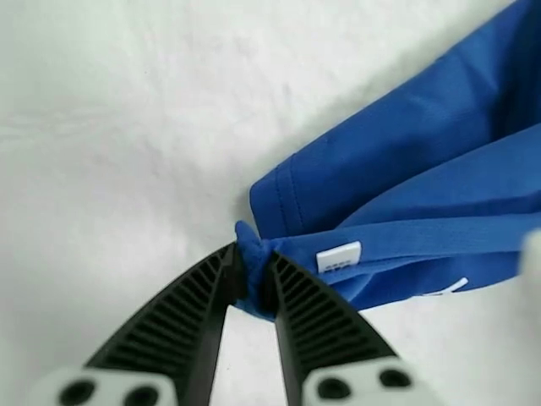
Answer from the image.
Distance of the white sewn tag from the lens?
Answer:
about 0.141 m
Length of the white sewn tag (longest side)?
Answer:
about 0.017 m
